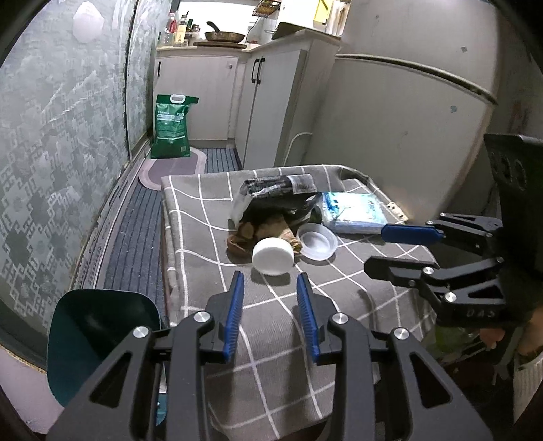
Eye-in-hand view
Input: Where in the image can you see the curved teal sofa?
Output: Curved teal sofa not visible
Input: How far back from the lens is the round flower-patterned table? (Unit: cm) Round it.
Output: No round flower-patterned table in view
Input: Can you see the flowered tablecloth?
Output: No
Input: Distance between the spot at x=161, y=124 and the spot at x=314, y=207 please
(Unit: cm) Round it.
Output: 126 centimetres
